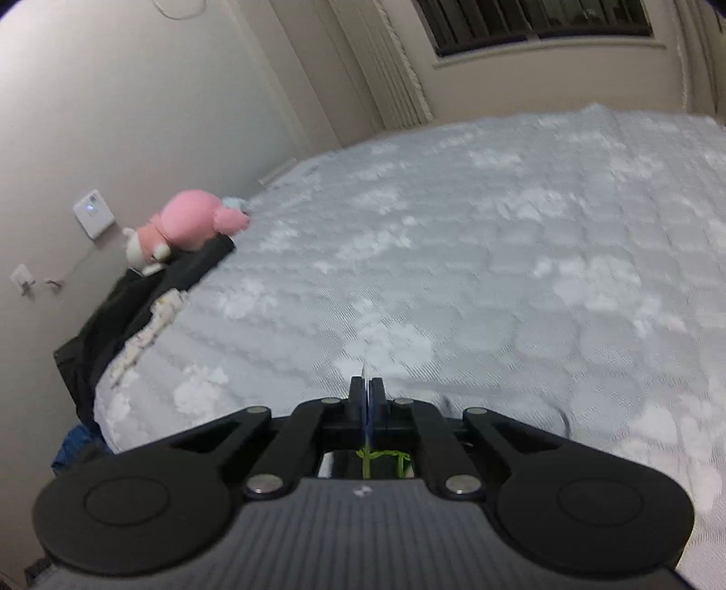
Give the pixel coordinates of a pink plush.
(191, 227)
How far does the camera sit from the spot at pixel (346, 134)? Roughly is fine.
Approx. 1868 millimetres
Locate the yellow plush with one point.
The camera can't see the yellow plush from here.
